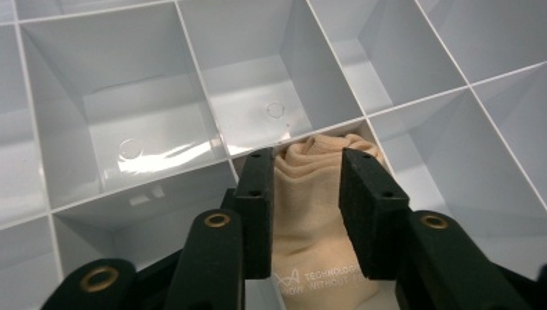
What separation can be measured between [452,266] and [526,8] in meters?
0.186

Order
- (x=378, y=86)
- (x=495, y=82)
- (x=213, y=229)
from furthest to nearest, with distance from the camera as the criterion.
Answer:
1. (x=378, y=86)
2. (x=495, y=82)
3. (x=213, y=229)

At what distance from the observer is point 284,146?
0.120 m

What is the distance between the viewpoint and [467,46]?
20.0 cm

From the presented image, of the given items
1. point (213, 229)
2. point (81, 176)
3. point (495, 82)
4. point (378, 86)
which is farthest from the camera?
point (378, 86)

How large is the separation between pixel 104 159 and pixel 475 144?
0.193 meters

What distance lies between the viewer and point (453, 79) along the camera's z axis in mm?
152

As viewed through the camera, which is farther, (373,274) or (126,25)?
(126,25)

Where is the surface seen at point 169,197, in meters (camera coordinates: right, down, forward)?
(-0.045, 0.018, 0.131)

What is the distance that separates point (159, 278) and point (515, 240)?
16.4cm

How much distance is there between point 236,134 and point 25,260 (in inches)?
4.56

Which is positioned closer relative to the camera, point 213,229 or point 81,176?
point 213,229

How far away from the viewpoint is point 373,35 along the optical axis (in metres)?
0.199

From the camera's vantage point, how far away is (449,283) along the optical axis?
0.050m

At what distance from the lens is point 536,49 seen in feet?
0.540

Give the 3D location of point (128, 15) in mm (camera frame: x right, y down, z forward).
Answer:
(-64, -62, 134)

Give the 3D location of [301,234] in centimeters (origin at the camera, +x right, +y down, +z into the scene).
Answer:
(1.0, 2.9, 11.0)

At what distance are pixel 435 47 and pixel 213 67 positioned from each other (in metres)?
0.127

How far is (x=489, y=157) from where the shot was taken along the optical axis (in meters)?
0.145

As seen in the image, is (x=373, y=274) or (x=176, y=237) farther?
(x=176, y=237)

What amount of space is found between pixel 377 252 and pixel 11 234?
0.383 ft

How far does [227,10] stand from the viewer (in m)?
0.150

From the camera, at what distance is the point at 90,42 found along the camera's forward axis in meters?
0.140
